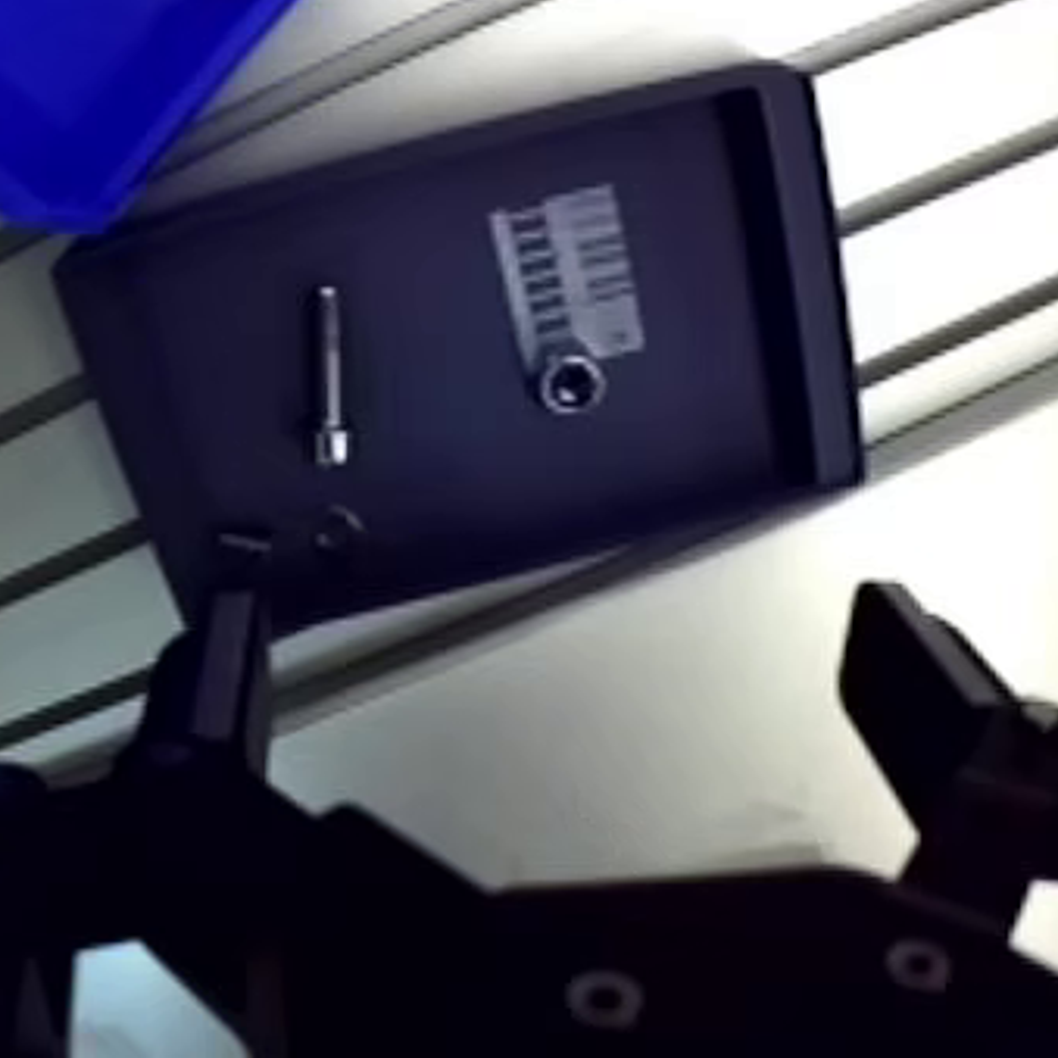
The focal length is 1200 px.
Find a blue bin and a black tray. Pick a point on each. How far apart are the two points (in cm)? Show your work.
Blue bin: pixel (4, 14), depth ≈ 30.7 cm
Black tray: pixel (756, 291), depth ≈ 33.3 cm
Offset in the image plane ≈ 22.8 cm
Depth offset = 33.3 − 30.7 = 2.6 cm
Distance = √(offset in the image plane² + depth offset²) = √(22.8² + 2.6²) = 22.9 cm
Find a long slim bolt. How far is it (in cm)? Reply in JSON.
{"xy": [332, 379], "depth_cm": 33.8}
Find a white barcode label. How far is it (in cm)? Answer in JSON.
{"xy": [560, 260], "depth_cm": 33.2}
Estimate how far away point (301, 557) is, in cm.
37.1
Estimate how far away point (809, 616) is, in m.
0.377
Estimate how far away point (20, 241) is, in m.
0.342
